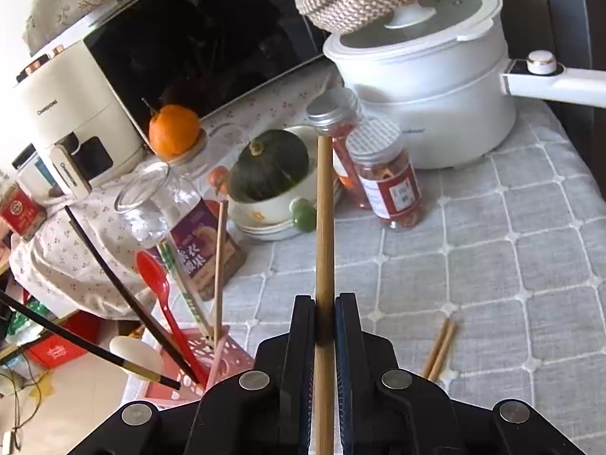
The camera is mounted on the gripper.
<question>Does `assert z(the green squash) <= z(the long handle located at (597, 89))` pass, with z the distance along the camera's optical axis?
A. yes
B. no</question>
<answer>B</answer>
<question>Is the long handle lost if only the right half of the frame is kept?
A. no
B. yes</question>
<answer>A</answer>
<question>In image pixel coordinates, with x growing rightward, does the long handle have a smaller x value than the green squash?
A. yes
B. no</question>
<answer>B</answer>
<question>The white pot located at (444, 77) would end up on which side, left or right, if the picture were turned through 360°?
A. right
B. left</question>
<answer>A</answer>
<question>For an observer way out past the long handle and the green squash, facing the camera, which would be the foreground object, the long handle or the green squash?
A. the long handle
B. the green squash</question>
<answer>B</answer>
